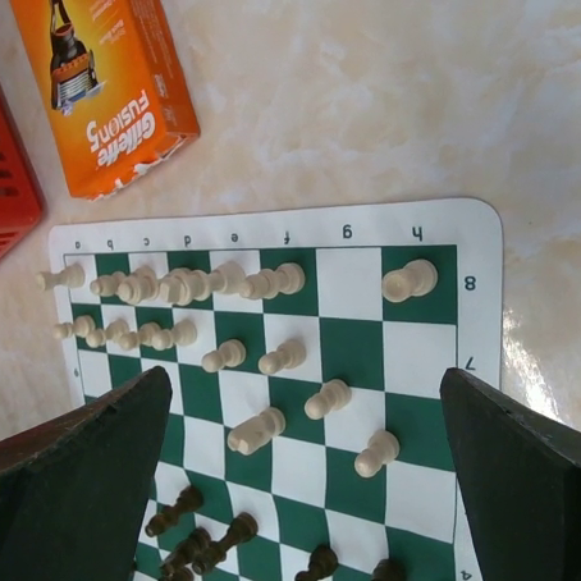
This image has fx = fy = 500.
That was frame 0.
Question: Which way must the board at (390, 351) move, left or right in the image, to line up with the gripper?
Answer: Left

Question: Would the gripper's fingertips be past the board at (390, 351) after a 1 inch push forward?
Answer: No

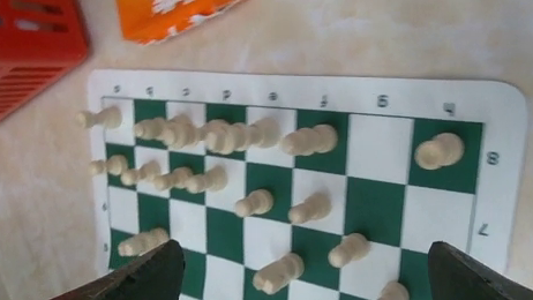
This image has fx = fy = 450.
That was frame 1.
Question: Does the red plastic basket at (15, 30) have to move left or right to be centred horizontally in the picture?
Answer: Right

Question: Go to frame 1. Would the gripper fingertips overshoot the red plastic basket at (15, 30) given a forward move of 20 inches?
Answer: Yes

